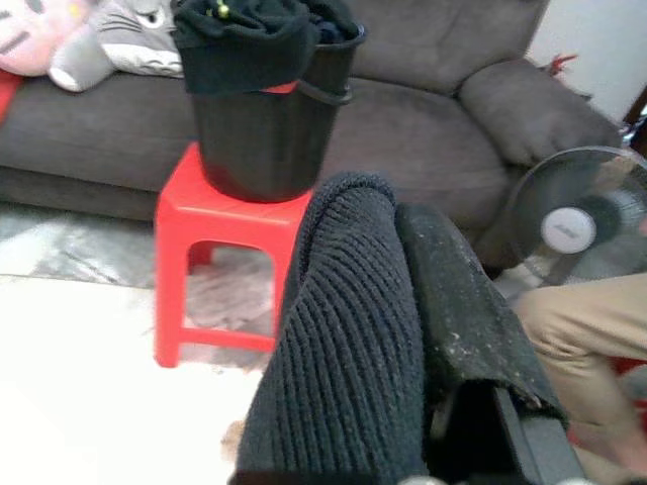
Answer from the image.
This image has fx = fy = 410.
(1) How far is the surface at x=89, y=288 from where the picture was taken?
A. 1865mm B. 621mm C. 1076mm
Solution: C
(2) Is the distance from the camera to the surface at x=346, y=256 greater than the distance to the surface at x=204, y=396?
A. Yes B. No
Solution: B
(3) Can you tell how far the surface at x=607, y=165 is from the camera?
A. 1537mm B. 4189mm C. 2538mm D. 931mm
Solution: D
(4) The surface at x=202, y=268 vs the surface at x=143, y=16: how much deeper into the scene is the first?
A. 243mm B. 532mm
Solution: A
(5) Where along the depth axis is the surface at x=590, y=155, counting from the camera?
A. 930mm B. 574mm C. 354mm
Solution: A
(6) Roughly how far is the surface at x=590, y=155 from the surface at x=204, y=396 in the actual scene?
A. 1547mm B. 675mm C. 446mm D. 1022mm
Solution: D
